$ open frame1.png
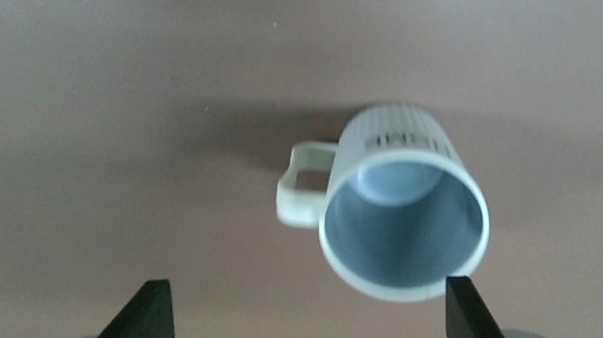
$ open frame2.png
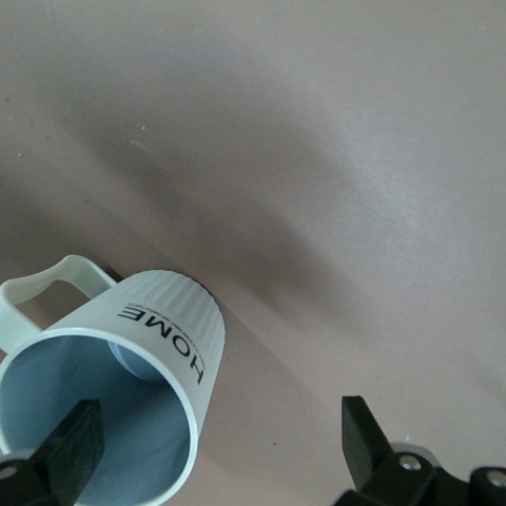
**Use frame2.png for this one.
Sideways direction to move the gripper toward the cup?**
Left.

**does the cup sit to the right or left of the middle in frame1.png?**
Right.

